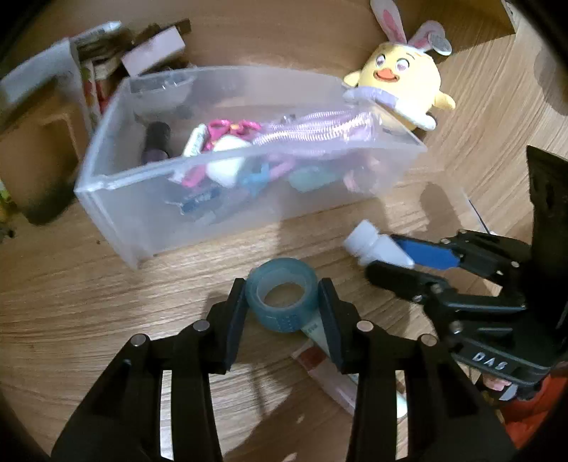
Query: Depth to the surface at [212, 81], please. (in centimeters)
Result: approx. 17.8 centimeters
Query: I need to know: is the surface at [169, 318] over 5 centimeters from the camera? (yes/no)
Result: yes
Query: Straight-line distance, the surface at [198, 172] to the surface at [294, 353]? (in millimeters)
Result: approx. 112 millimeters
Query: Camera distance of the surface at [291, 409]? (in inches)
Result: approx. 3.8 inches
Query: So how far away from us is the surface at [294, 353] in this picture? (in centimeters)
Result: approx. 11.6 centimeters
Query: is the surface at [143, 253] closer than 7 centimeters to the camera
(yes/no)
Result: no
